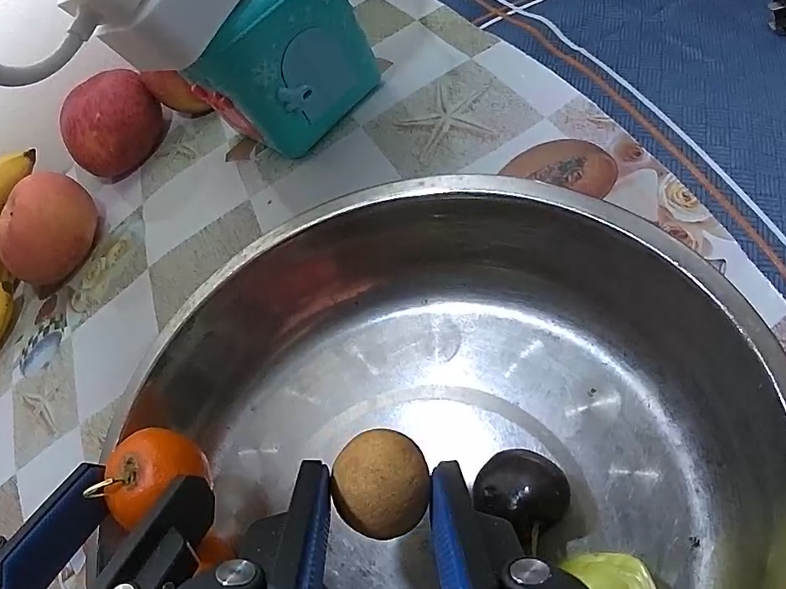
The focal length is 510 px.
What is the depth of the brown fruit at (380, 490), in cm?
12.1
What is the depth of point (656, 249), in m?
0.12
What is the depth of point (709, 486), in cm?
12.0
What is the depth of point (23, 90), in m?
0.30
